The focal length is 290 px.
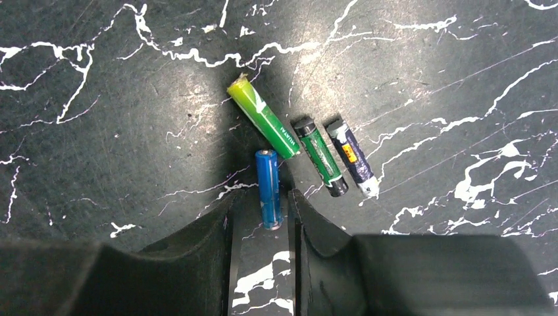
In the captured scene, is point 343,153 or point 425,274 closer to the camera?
point 425,274

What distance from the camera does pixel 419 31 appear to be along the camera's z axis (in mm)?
126

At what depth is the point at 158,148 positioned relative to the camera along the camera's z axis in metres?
0.140

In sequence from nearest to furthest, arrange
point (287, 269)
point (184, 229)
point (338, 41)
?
point (184, 229), point (338, 41), point (287, 269)

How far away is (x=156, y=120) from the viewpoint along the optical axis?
13.5 cm

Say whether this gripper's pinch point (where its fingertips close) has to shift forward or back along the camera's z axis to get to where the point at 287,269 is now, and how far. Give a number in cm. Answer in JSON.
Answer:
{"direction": "forward", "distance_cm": 2.4}

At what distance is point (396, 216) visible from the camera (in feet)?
0.535

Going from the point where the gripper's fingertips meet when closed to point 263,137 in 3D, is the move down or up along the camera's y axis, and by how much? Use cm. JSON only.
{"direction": "up", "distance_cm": 2.9}

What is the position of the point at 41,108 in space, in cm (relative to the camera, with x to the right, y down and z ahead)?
(-10.9, -2.4, 13.0)

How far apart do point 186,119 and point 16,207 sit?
105 millimetres

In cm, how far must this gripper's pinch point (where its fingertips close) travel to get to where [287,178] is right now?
1.5

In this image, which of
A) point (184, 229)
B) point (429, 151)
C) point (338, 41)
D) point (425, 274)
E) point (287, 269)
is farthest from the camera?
point (287, 269)

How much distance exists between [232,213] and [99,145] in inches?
3.01

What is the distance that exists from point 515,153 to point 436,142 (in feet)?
0.152

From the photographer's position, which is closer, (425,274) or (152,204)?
(425,274)

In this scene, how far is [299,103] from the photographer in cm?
13.5

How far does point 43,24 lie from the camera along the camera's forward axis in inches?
4.60

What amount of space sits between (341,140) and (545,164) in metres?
0.120

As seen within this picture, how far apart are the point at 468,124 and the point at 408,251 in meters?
0.140

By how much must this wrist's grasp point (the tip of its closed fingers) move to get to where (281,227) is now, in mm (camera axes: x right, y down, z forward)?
(9, 20, 12)

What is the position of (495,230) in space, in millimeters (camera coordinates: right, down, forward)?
(131, 42, 171)

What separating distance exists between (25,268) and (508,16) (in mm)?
178

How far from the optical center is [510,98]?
0.140 metres

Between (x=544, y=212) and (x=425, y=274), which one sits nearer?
(x=425, y=274)

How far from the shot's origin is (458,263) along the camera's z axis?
32mm

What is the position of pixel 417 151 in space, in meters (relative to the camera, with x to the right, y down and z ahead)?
(0.072, -0.005, 0.148)

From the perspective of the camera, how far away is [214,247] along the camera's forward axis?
0.087 meters
